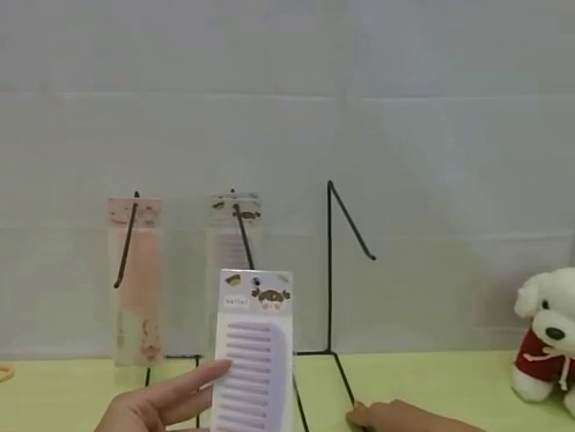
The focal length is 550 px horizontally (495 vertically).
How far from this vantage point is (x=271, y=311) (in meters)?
0.448

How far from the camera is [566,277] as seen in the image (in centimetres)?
67.4

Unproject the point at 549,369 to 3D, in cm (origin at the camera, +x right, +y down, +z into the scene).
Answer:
(29.8, 19.5, 70.0)

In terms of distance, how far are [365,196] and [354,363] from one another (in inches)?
10.42

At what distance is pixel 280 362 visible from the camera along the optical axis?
1.415ft

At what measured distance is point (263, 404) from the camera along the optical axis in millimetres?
416

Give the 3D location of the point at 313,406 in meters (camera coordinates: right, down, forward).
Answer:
(0.028, 0.252, 0.685)

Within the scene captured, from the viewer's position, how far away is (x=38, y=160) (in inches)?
24.36

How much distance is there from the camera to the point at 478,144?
26.64 inches

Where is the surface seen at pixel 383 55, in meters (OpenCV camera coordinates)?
(0.102, -0.194, 0.611)

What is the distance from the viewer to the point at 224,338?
17.29 inches

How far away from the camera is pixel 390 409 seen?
58.6 centimetres

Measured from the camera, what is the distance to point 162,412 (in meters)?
0.408
